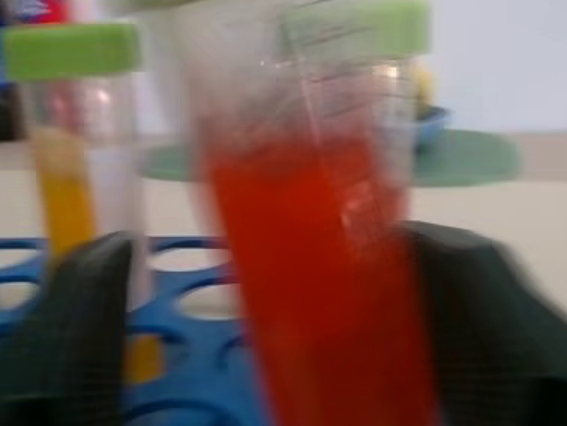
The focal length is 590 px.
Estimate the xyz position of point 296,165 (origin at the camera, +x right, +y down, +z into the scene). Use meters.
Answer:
(0.002, -0.007, 0.085)

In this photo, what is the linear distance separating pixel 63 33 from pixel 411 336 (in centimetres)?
12.0

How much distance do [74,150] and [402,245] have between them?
108mm

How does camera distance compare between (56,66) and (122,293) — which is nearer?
(122,293)

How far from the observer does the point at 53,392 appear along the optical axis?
0.206 feet

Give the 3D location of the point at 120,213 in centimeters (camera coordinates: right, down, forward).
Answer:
(-4.9, 0.0, 17.5)

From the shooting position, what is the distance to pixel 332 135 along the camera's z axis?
0.277 ft

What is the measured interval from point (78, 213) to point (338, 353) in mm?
106

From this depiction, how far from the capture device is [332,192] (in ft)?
0.282

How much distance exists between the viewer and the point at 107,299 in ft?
0.274

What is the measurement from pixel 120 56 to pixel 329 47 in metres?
0.098

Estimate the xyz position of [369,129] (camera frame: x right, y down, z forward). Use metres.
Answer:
(0.012, -0.012, 0.087)

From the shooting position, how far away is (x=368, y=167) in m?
0.088

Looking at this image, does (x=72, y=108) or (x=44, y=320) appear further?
(x=72, y=108)

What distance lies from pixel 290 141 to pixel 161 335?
0.362 feet

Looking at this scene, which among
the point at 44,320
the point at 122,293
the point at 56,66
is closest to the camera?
the point at 44,320

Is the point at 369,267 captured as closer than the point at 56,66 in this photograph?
Yes

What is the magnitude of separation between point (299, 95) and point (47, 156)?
10.8 centimetres

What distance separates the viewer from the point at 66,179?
0.547 feet

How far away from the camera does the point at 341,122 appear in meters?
0.085

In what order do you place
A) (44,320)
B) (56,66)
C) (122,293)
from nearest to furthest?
(44,320), (122,293), (56,66)

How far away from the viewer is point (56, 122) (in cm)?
16.1

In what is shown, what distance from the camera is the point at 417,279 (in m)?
0.095
